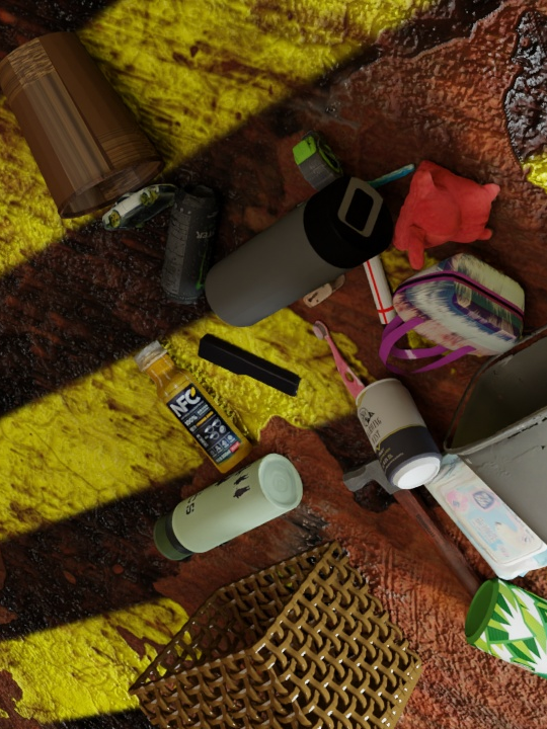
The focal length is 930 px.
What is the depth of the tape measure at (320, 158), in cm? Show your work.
Edge pixels: (303, 135), (334, 181)
Physical size across the view: about 5.7 cm
Size in pixels = sqrt((334 - 303)^2 + (181 - 135)^2) = 55 px
Distance = focal length * physical size / size in pixels = 930 * 5.7 / 55 = 96.4 cm
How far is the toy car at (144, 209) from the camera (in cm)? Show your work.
Edge pixels: (103, 225), (177, 188)
Physical size across the view: about 9.8 cm
Size in pixels = sqrt((177 - 103)^2 + (225 - 188)^2) = 83 px
Distance = focal length * physical size / size in pixels = 930 * 9.8 / 83 = 109.8 cm
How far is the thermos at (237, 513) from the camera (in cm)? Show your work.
Edge pixels: (155, 545), (298, 473)
Physical size across the view: about 21.2 cm
Size in pixels = sqrt((298 - 155)^2 + (545 - 473)^2) = 160 px
Distance = focal length * physical size / size in pixels = 930 * 21.2 / 160 = 123.2 cm
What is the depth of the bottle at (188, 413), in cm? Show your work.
Edge pixels: (144, 347), (240, 461)
Physical size across the view: about 19.0 cm
Size in pixels = sqrt((240 - 144)^2 + (461 - 347)^2) = 149 px
Distance = focal length * physical size / size in pixels = 930 * 19.0 / 149 = 118.6 cm
